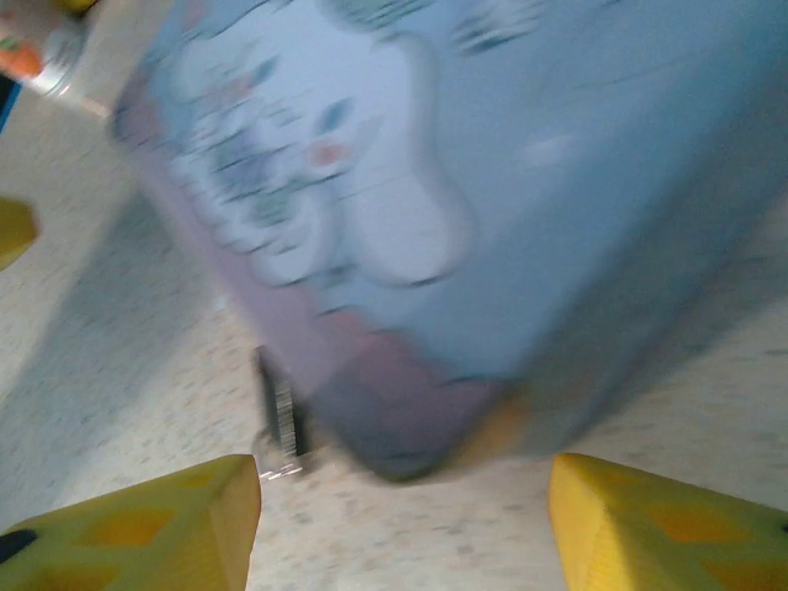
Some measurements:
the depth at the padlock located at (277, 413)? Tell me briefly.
Roughly 189 mm from the viewpoint.
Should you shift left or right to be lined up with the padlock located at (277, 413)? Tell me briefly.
Left, I think.
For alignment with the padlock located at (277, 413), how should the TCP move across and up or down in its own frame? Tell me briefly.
Move 48 mm to the left and 51 mm down.
